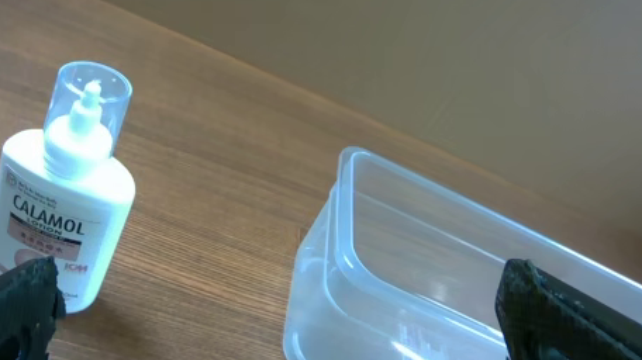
Query: Would the horizontal pixel coordinate of the centre be smaller than that of the small white Calamol bottle seen at column 65, row 189?
Result: no
Query: Nudging the small white Calamol bottle seen at column 65, row 189 sideways with fingers on its left side in the camera's view: toward the gripper or away from the gripper?
Result: toward the gripper
